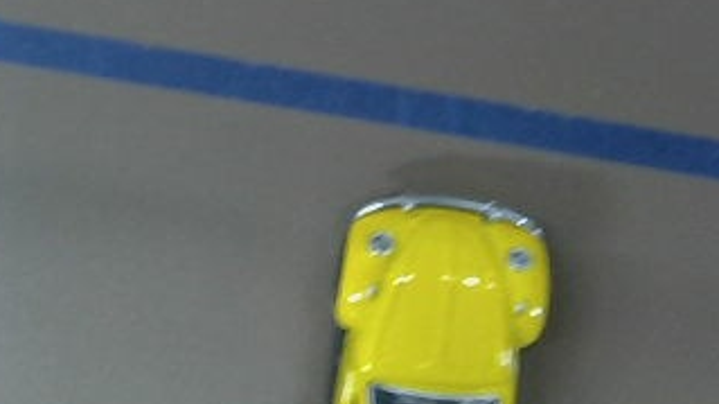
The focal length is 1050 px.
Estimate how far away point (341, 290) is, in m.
0.24
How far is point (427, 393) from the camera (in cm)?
23.9
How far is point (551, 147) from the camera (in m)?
0.24
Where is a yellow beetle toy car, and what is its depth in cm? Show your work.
Pixel: (442, 301)
Edge pixels: (337, 377), (514, 399)
Apparent size = √((514 − 337)² + (399 − 377)²) = 178 px
True size ≈ 4.2 cm
Distance from the camera = focal length × true size ÷ apparent size = 1050 × 4.2 ÷ 178 = 24.8 cm
